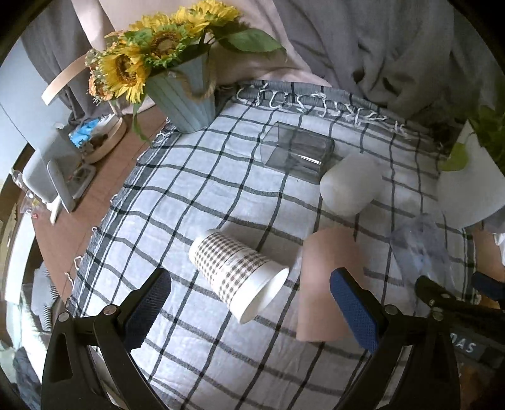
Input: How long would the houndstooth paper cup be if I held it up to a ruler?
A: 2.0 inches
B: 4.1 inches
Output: B
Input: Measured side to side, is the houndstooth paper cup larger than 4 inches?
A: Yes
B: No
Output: B
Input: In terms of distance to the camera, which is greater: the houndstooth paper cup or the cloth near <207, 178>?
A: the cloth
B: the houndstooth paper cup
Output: A
